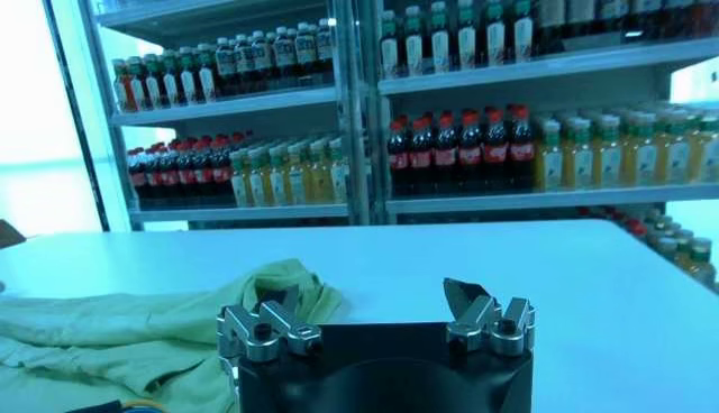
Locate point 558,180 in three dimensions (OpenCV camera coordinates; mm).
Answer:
(388, -61, 737)

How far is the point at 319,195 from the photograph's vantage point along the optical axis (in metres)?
0.789

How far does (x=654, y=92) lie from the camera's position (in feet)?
2.661

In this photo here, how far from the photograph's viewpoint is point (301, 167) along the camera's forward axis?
78.6 cm

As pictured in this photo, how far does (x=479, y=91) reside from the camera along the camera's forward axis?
87.3 cm

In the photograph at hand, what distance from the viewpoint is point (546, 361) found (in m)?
0.291

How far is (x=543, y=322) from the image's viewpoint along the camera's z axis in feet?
1.122

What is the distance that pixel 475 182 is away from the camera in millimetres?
770

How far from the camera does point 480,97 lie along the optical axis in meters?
0.877

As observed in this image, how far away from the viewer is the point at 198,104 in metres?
0.855
